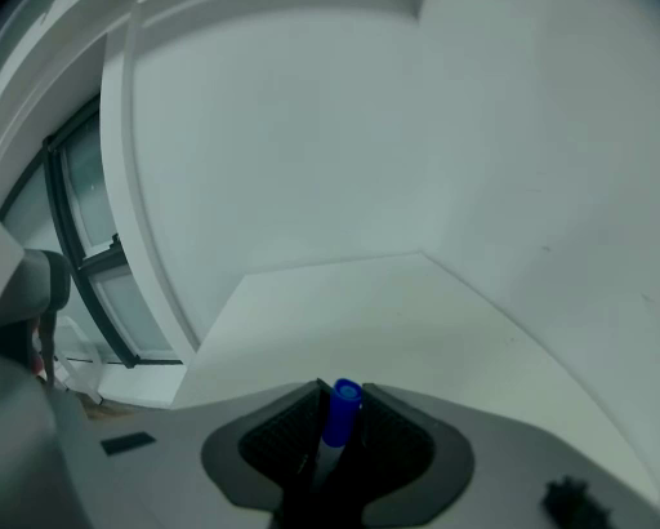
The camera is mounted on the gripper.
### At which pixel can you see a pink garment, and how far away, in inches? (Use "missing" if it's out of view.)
missing

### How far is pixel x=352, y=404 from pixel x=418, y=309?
Approximately 12.7 inches.

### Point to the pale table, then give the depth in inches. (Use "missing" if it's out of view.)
x=353, y=311, 15.0 inches

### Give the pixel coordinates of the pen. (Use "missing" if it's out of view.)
x=340, y=417

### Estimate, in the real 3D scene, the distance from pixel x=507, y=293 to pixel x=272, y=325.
Approximately 19.2 inches.

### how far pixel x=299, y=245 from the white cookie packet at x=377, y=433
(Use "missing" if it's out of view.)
missing

